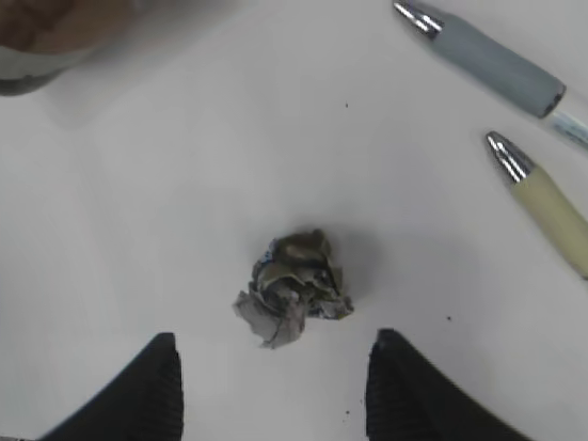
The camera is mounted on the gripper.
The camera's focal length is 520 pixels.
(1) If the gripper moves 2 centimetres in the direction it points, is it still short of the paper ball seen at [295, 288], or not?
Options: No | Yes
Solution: Yes
